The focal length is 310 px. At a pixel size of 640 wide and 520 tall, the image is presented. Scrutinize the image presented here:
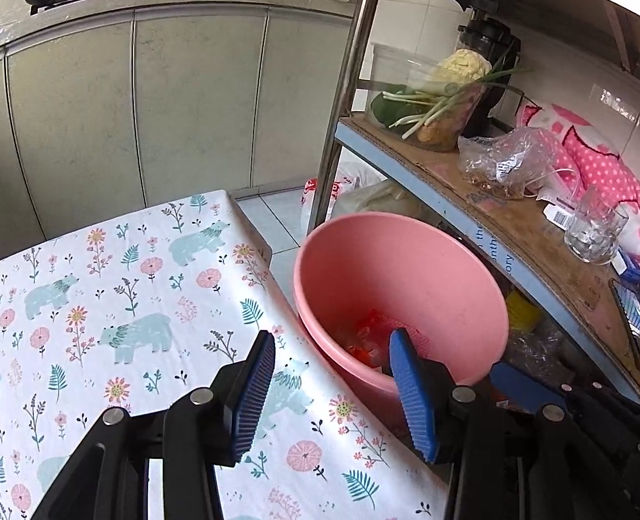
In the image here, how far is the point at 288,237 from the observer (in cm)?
106.6

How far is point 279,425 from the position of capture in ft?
0.606

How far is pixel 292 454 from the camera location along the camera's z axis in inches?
6.73

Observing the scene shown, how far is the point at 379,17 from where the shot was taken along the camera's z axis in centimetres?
81.4

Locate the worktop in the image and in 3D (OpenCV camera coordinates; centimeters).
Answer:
(85, 300), at (-21.0, 3.6, 21.8)

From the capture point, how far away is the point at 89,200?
0.779 metres

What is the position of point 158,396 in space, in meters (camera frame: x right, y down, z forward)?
(-0.114, 0.095, 0.182)

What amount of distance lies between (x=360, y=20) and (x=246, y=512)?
0.659m

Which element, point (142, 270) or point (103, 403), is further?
point (142, 270)

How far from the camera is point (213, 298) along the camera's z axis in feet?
0.824

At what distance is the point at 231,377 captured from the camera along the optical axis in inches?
3.51

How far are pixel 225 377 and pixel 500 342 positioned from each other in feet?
0.848

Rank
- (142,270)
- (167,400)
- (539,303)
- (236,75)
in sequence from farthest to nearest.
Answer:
1. (236,75)
2. (539,303)
3. (142,270)
4. (167,400)

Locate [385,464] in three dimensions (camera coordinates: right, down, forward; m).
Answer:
(0.040, 0.130, 0.164)

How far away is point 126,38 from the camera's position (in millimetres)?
539

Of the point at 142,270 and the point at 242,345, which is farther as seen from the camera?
the point at 142,270

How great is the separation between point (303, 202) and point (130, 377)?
86.9 cm

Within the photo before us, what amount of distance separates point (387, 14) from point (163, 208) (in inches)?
38.72
